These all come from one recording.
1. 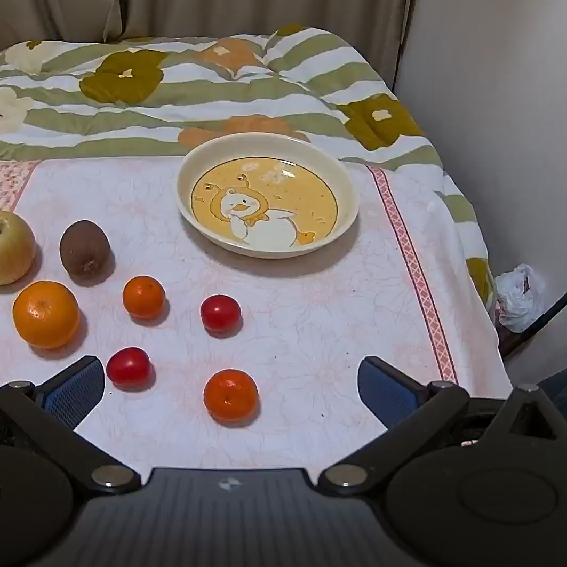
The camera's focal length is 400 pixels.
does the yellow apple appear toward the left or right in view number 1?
Left
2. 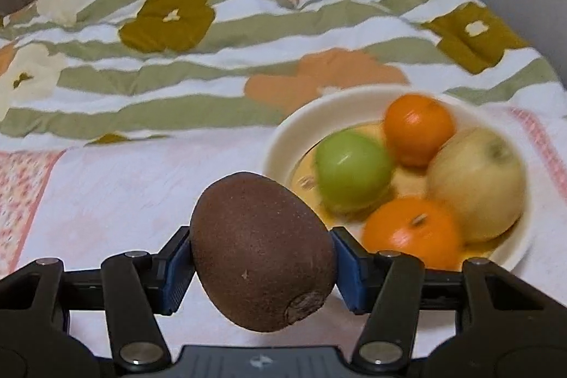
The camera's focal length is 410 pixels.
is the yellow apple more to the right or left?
Right
